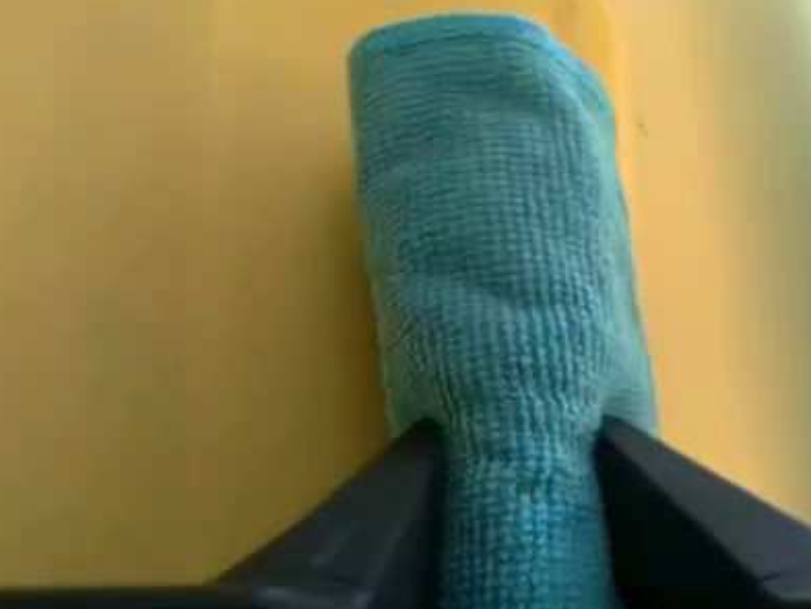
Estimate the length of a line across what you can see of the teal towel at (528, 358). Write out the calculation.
Physical size ≈ 4.2 cm
Endpoints: (382, 378), (644, 343)
Size in the image = √((644 - 382)² + (378 - 343)²) = 264 px
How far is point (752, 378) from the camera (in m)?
0.187
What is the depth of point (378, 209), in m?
0.105
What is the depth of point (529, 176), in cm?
10.1
